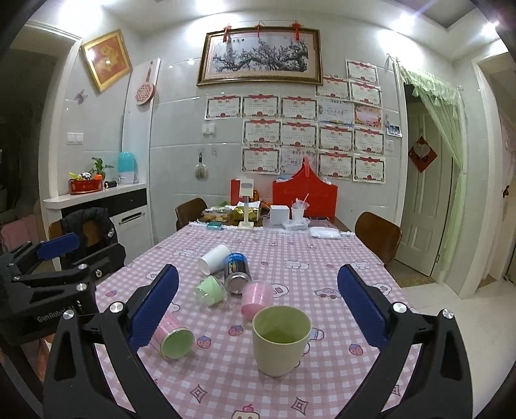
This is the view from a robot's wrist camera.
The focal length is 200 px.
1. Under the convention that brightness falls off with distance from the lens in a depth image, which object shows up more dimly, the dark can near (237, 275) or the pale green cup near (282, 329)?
the dark can
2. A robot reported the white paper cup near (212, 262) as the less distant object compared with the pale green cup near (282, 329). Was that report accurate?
no
